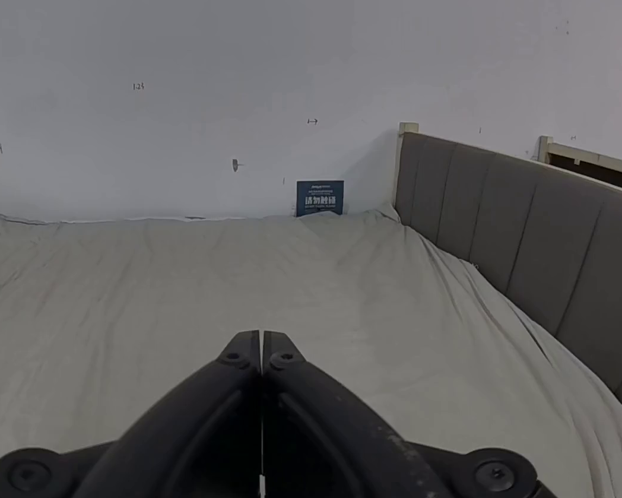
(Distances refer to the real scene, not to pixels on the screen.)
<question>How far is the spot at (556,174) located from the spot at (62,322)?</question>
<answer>953 mm.</answer>
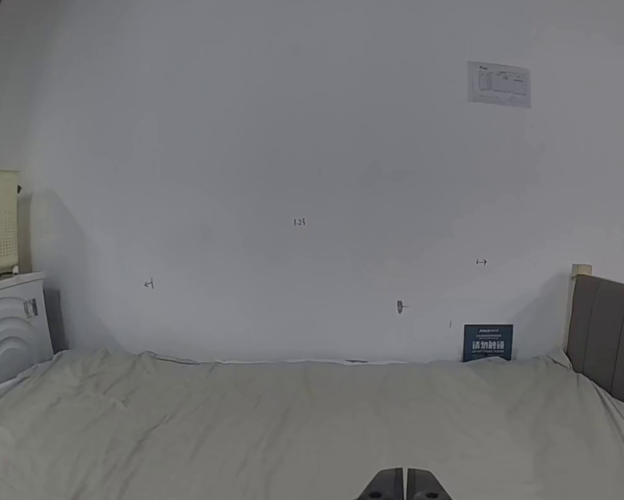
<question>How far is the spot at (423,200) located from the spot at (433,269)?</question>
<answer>232 mm.</answer>
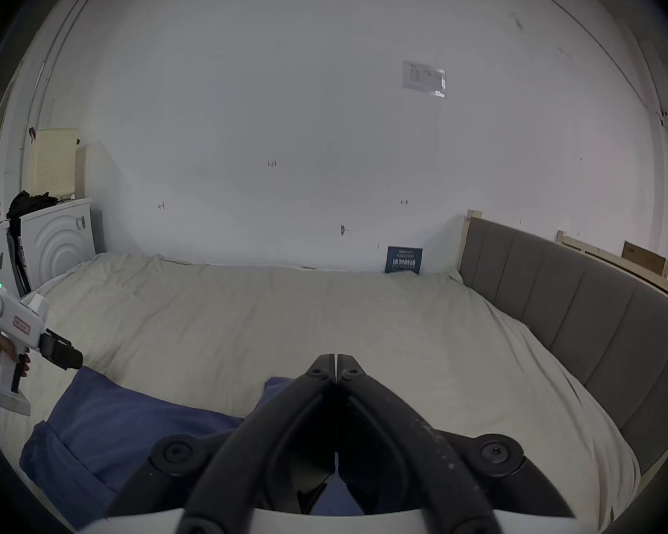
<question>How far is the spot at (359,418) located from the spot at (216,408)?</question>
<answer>383 mm.</answer>
